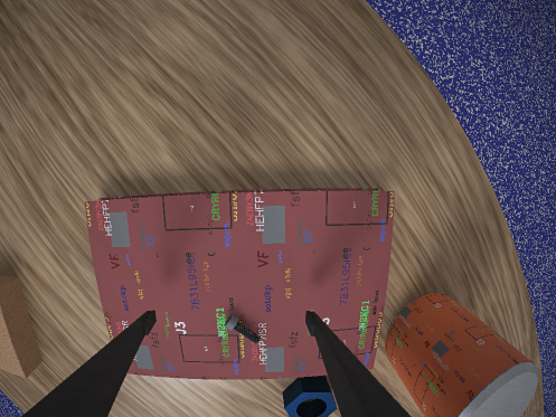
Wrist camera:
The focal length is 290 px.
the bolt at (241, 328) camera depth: 17 centimetres
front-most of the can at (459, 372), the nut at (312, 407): The can
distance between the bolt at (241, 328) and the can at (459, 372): 14 centimetres
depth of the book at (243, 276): 17 centimetres
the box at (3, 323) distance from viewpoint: 15 centimetres
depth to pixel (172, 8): 16 centimetres
